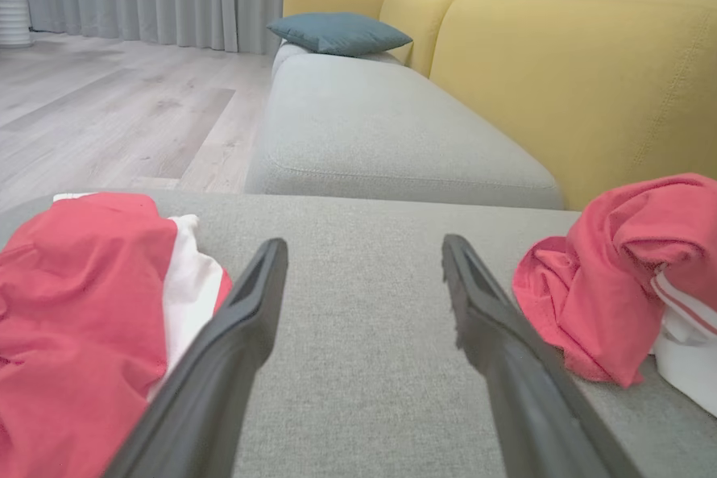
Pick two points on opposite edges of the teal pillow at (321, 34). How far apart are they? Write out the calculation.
Actual span ≈ 56.4 cm
Endpoints: (276, 34), (404, 34)
Apparent span = 404 - 276 = 128 px
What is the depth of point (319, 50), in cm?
155.4
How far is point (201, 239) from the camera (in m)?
0.35
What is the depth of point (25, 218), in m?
0.36
